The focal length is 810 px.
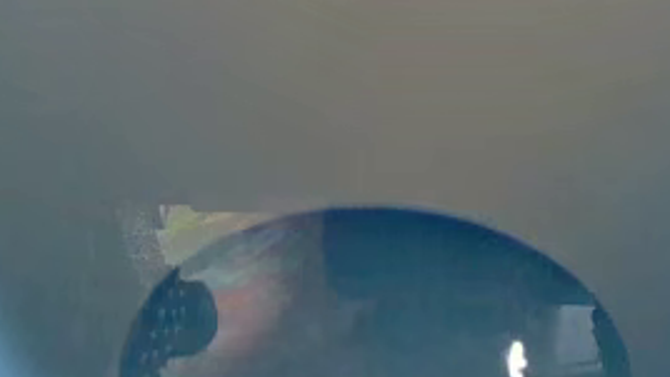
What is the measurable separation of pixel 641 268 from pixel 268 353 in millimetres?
32

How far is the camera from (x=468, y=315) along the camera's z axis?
2.63 inches

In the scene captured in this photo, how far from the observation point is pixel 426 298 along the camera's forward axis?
0.218ft

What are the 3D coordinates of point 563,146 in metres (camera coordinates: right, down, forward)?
(0.017, -0.003, 0.061)

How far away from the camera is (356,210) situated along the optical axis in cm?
6.4

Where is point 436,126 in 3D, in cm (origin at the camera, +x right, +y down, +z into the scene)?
(0.8, -0.4, 6.1)

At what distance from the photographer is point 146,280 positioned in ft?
0.22

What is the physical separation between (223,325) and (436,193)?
0.83 inches

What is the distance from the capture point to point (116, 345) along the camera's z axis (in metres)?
0.07

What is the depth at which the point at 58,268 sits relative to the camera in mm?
66

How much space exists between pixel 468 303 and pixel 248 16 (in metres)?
0.03

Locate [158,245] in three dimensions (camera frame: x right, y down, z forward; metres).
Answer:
(-0.014, 0.005, 0.065)

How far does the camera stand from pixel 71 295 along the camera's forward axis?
67mm

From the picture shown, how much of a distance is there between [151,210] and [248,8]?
0.058 feet

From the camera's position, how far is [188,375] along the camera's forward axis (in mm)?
70

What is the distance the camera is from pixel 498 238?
6.4 centimetres

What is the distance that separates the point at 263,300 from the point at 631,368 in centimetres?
3.2
